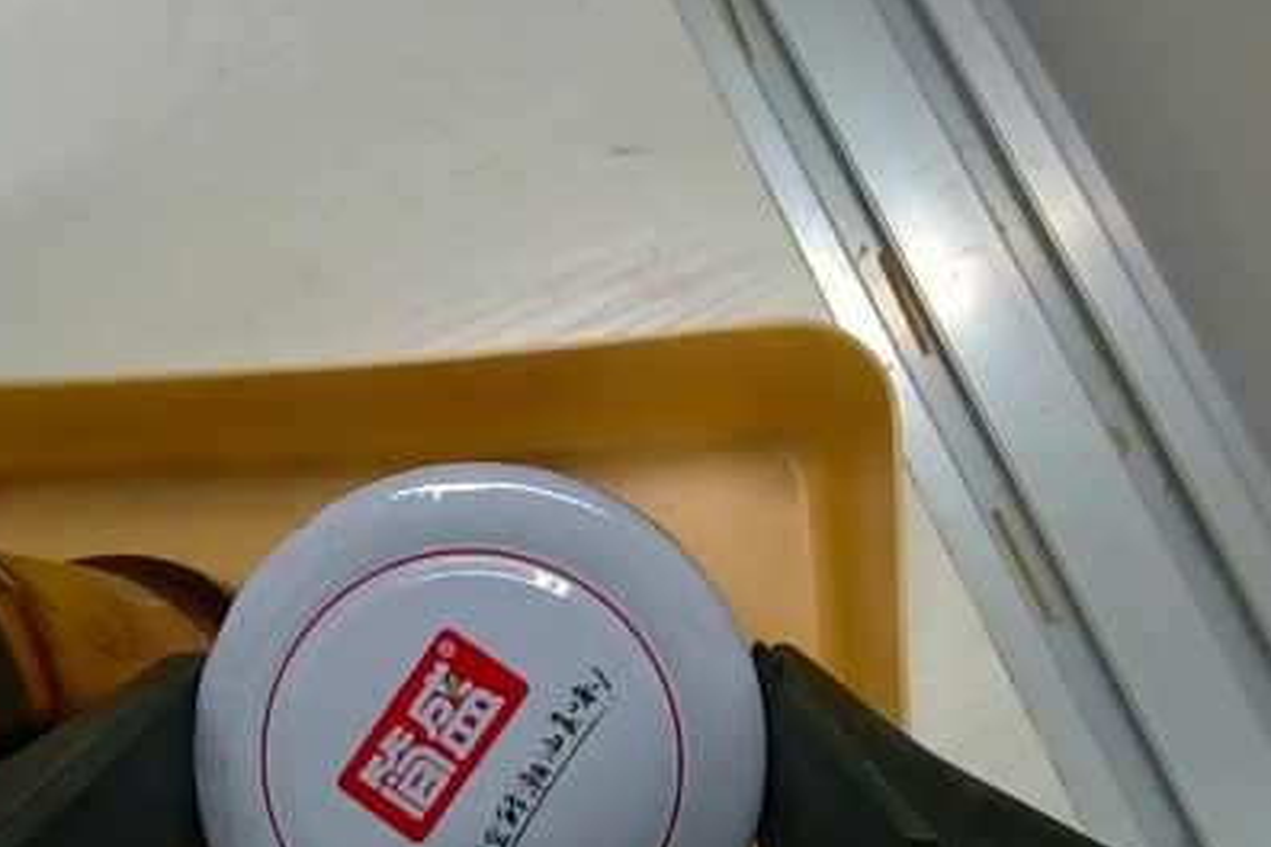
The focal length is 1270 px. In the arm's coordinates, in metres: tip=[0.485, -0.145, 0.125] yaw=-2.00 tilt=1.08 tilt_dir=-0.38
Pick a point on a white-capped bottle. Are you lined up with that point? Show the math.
White-capped bottle: pixel (476, 755)
Spot straight below the gripper: (488, 676)
Gap right in the picture ≈ 0.001 m
Gap up in the picture ≈ -0.009 m
Picture right, in the arm's axes = (cos(yaw), sin(yaw)) = (cos(-2.00), sin(-2.00)) = (-0.416, -0.909)
Picture up, in the arm's axes = (-sin(yaw), cos(yaw)) = (0.909, -0.416)
Move = gap right × picture right + gap up × picture up = 0.001 × (-0.416, -0.909) + (-0.009) × (0.909, -0.416) = (-0.009, 0.003) m
Goal = tip + move = (0.485, -0.145) + (-0.009, 0.003) = (0.476, -0.142) m
Distance to move = √((-0.009)² + 0.003²) = 0.009 m
Lined up (within 0.02 m)? 0.009 < 0.02, so yes
